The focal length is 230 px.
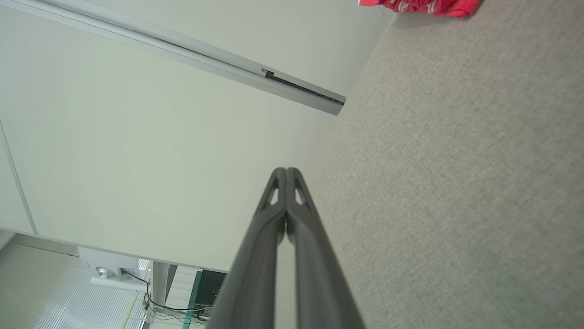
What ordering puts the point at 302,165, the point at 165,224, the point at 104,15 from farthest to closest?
the point at 165,224 → the point at 302,165 → the point at 104,15

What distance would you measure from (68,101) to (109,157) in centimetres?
21.0

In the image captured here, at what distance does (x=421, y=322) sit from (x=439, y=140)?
0.436 ft

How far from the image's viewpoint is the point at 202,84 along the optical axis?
25.50 inches

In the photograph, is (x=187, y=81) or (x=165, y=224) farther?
(x=165, y=224)

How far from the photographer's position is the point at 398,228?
0.649ft

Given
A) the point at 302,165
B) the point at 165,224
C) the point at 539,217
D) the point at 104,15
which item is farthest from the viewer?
the point at 165,224

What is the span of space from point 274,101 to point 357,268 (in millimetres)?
553

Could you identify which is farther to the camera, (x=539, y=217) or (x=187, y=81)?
(x=187, y=81)

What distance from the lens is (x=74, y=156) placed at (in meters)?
0.774

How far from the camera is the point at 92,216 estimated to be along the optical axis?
95.6 cm

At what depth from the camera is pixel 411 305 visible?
0.555 feet

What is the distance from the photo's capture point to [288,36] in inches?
23.10

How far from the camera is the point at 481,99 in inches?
6.24

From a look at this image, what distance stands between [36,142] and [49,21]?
427mm

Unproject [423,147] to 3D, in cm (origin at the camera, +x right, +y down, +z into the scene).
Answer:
(11.0, -1.5, 19.6)

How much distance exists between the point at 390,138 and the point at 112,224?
1205 millimetres

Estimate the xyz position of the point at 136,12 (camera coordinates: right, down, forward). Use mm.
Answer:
(-378, -368, 537)

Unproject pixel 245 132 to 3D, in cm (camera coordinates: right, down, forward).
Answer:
(-15.3, -10.5, 74.5)

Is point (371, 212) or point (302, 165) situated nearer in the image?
point (371, 212)

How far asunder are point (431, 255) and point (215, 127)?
68.5 centimetres

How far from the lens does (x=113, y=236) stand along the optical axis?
1.044m

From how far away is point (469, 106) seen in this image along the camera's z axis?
6.53 inches
